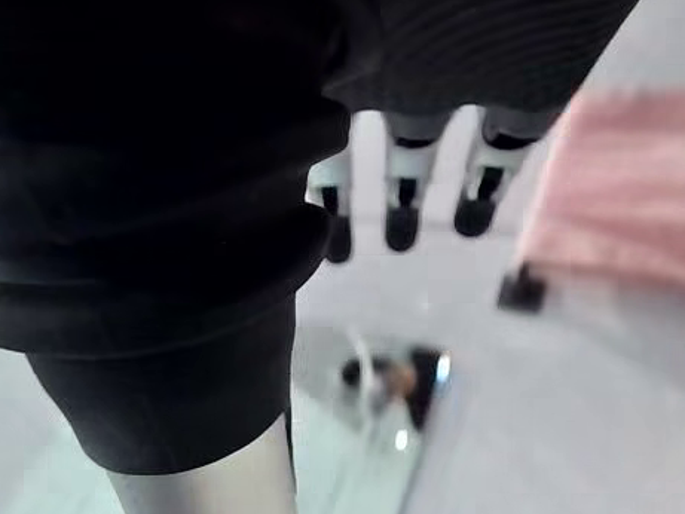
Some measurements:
The distance between the lens and the surface at (384, 79) is 3.1 inches.
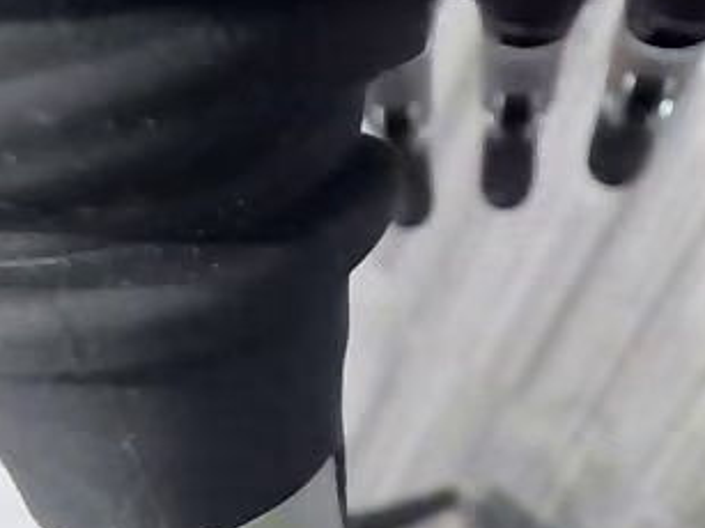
The distance between the lens and the surface at (586, 430) is 23.0 inches.
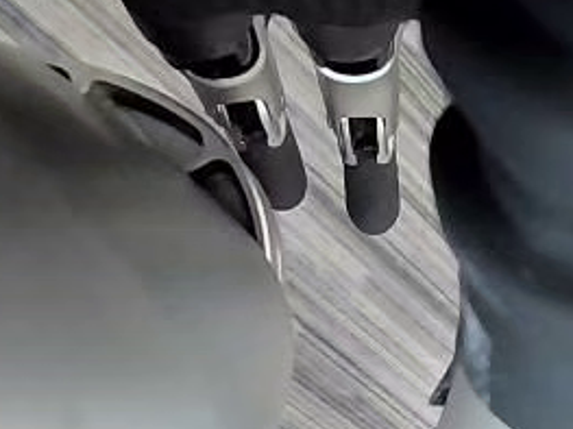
The distance between the lens and the surface at (184, 314) is 4.9 inches.
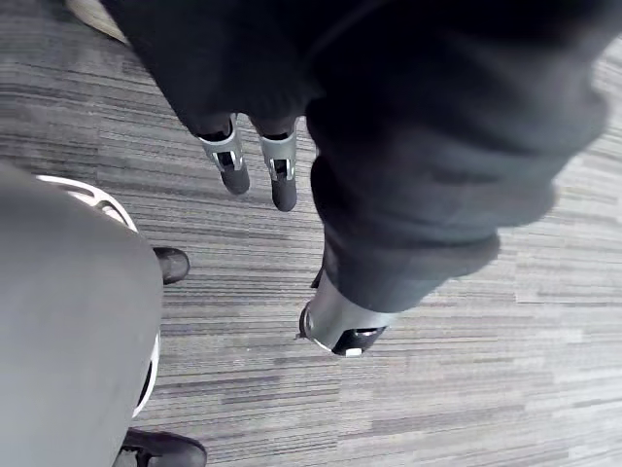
The distance between the lens and the surface at (268, 53) is 2.4 inches.
